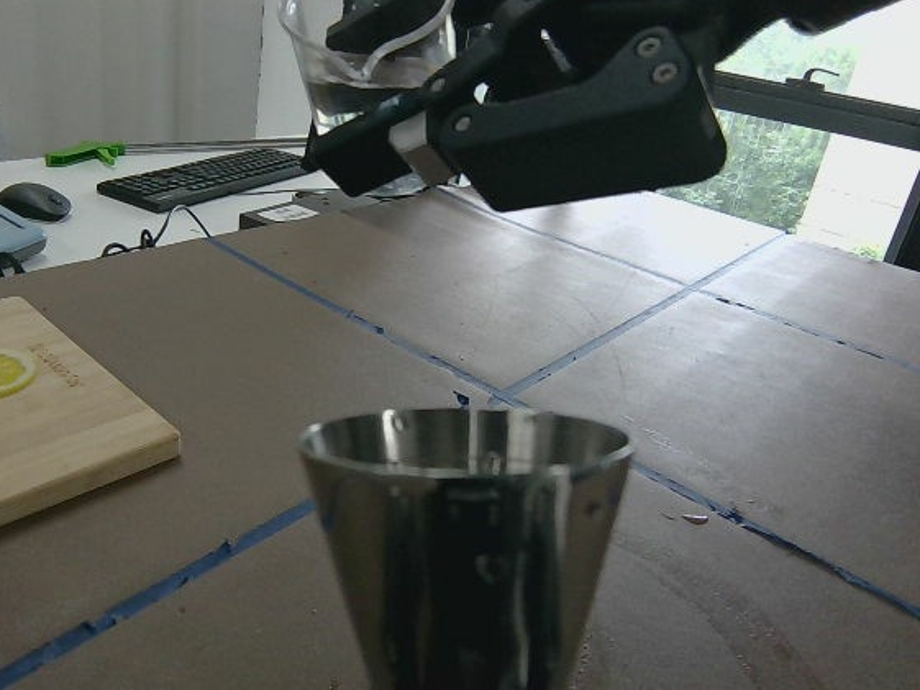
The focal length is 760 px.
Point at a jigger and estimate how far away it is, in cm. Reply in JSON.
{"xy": [466, 518], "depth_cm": 12.3}
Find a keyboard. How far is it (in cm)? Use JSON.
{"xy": [204, 181], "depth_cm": 130.4}
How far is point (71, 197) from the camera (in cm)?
120.0
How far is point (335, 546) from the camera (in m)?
0.138
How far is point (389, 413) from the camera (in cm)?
16.8
